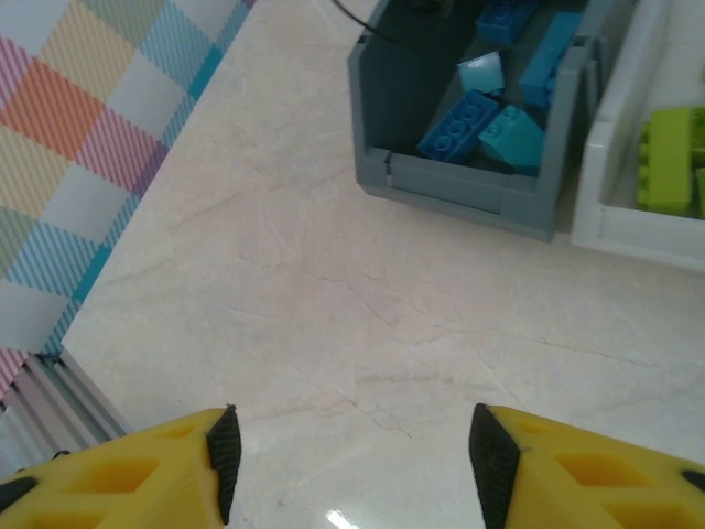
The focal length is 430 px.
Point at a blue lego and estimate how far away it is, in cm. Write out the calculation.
Pixel: (452, 140)
Endpoints: (446, 115), (478, 145)
Span in the image = sqrt((478 - 446)**2 + (145 - 115)**2) = 44 px
Real span ~ 3.7 cm
Distance = focal length * real span / span in the image = 430 * 3.7 / 44 = 36.2 cm
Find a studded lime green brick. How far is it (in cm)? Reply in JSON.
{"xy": [664, 146], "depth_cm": 25.7}
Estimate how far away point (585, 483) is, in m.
0.07
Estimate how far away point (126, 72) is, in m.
0.58
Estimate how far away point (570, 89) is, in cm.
21.9
